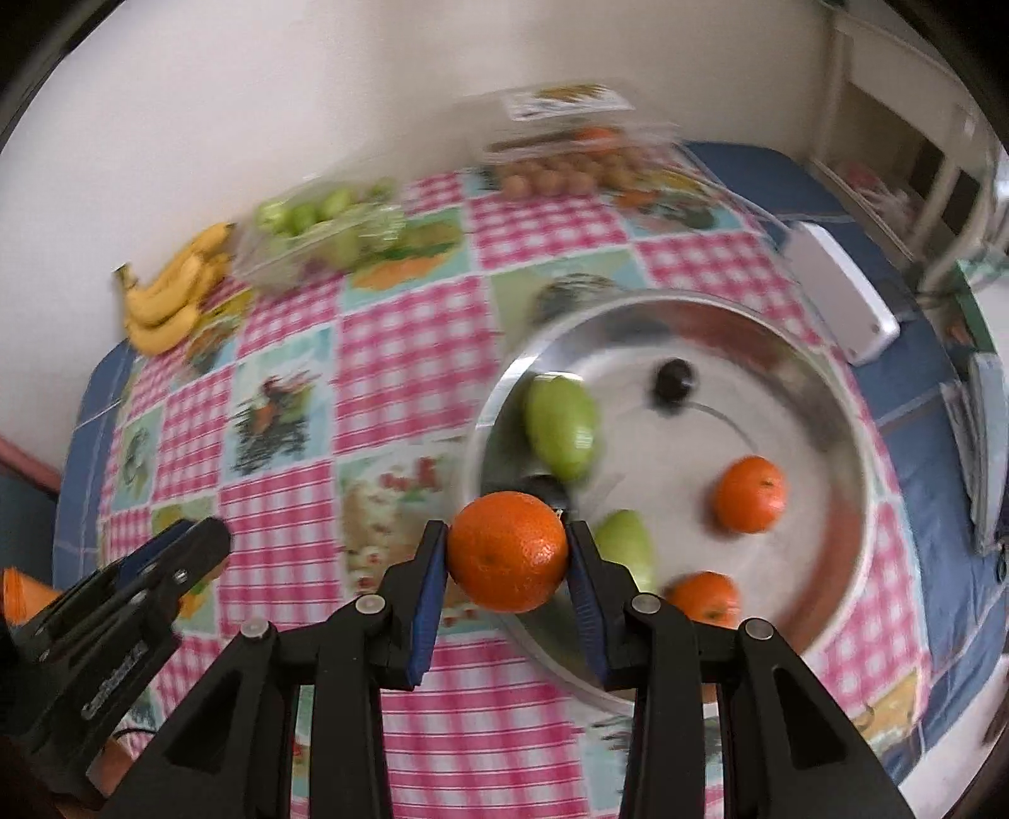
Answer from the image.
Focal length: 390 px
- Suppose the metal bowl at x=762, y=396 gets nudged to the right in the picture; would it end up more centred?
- No.
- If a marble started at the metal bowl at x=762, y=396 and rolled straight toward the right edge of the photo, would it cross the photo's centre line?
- No.
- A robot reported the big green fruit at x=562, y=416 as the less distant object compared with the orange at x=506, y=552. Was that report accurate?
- No.
